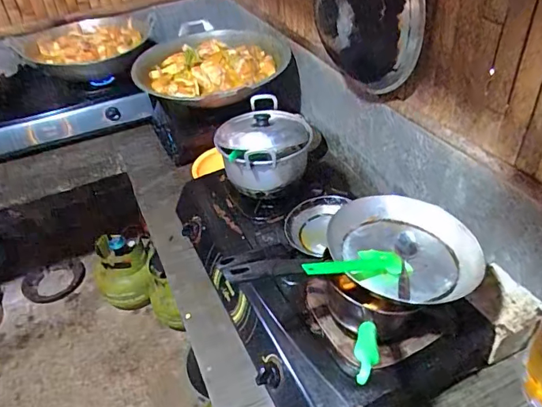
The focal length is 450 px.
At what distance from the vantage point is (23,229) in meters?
1.784

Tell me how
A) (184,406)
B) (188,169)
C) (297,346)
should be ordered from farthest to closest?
(184,406) > (188,169) > (297,346)

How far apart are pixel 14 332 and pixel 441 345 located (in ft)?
4.869

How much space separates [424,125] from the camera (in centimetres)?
87.8

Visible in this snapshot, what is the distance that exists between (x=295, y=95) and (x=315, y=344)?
73.7cm

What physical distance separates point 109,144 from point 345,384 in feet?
3.272

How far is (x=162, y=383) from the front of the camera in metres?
1.513

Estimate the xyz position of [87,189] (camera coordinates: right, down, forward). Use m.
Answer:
(-0.710, -0.056, 1.734)

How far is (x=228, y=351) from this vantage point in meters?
0.875

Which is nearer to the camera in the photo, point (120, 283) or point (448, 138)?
point (448, 138)

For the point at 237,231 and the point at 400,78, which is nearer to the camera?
the point at 400,78

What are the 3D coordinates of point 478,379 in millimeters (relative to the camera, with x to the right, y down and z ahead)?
(367, 311, 788)

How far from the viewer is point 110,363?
155.4cm

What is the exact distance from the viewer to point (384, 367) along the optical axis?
2.310 ft

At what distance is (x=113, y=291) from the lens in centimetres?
161.4

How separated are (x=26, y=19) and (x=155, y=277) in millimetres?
852

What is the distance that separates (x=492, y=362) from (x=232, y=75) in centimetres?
86.2

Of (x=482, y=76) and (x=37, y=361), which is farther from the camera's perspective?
(x=37, y=361)

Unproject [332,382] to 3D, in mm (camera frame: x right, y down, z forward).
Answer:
(99, 286, 716)

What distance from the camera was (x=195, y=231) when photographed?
1027mm

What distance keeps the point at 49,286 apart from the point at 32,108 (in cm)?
79.6

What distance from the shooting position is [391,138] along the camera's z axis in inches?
39.95

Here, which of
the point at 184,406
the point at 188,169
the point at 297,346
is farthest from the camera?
the point at 184,406
